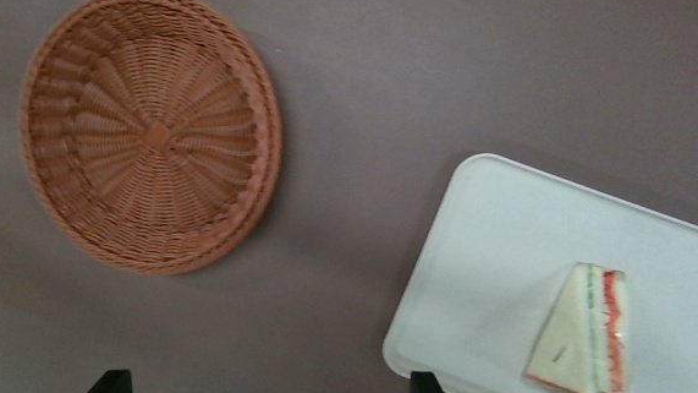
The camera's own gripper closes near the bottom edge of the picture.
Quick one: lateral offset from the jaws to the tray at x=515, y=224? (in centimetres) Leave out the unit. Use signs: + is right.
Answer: +23.2
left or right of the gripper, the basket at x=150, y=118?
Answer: left
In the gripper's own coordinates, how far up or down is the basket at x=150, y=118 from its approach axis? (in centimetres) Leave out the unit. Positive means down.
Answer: -10.9
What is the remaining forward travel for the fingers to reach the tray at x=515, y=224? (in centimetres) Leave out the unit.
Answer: 34.1
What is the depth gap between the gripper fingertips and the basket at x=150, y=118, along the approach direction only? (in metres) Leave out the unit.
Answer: 0.390
